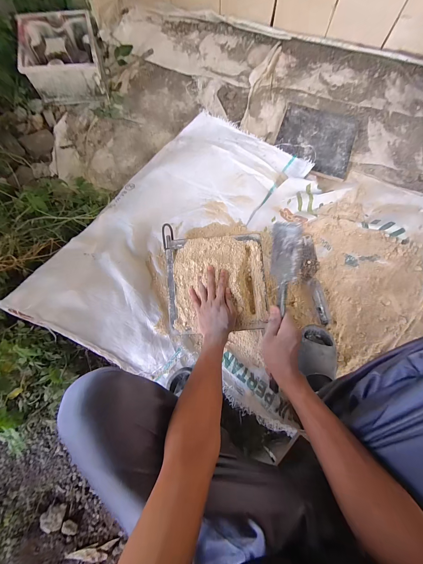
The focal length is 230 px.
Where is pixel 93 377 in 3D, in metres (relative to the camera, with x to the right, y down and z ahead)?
(-0.152, 0.124, 0.293)

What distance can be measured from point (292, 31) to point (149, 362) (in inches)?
48.40

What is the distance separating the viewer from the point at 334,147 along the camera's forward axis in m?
0.73

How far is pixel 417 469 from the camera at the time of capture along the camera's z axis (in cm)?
27.8

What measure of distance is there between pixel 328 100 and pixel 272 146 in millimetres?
297

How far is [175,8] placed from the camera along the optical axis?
33.41 inches

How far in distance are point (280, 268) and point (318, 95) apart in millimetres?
796

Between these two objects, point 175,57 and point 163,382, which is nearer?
point 163,382

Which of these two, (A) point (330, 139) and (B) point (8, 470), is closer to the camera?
(B) point (8, 470)

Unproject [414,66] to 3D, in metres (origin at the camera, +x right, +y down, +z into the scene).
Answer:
(0.702, -0.746, 0.785)

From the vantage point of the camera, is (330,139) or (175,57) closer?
(330,139)

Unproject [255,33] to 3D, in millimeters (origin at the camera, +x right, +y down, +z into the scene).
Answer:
(162, -924, 842)

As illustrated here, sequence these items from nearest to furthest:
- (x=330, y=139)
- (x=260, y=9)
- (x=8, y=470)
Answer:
(x=8, y=470), (x=330, y=139), (x=260, y=9)

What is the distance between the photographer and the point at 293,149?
0.74 m

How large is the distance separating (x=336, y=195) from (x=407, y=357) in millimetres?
557

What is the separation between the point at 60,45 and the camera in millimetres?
712

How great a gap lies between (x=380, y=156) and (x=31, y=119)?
115.6cm

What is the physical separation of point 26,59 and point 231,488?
1227 mm

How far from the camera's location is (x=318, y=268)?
0.68m

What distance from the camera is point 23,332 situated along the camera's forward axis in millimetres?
548

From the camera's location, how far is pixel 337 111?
2.556 feet

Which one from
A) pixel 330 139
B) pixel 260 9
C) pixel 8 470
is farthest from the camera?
pixel 260 9

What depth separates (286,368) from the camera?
36.6 cm
